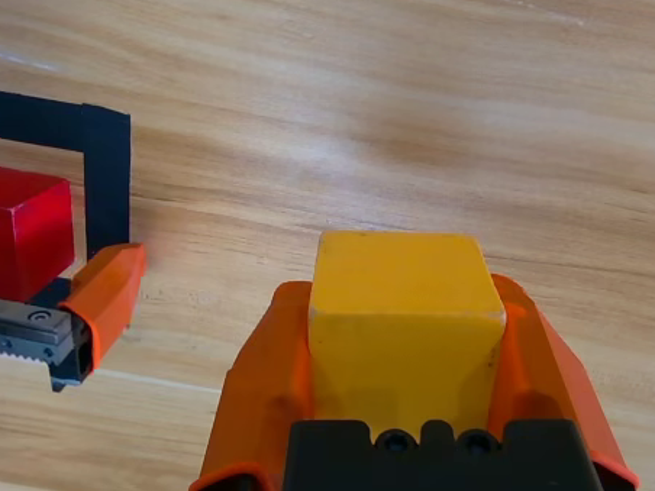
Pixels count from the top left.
Relative to the camera, the spot at [420, 162] sits at a depth of 23 cm.
Comparing the spot at [205, 319] with the spot at [410, 471], the object at greater depth is the spot at [205, 319].
The distance between the lens and the spot at [141, 193] is 25 cm.
Relative to the camera, the spot at [84, 441] sits at a depth of 31 cm.
